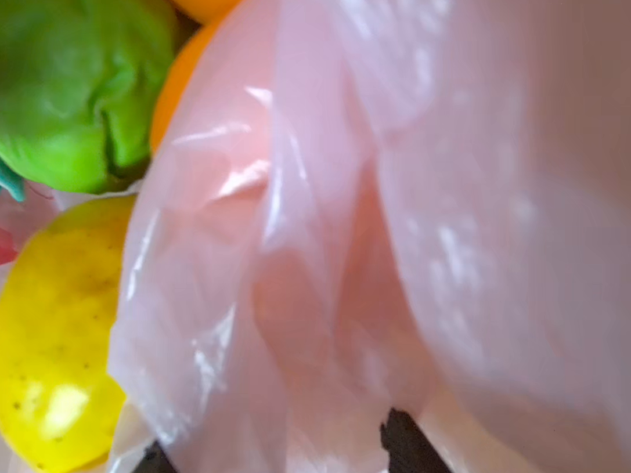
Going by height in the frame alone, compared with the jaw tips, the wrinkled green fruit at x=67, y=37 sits higher.
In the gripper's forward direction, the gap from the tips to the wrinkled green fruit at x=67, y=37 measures 0.04 meters.
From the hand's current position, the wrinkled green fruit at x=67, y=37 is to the left.
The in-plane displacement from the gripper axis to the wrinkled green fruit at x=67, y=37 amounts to 0.05 meters left and 0.08 meters up.
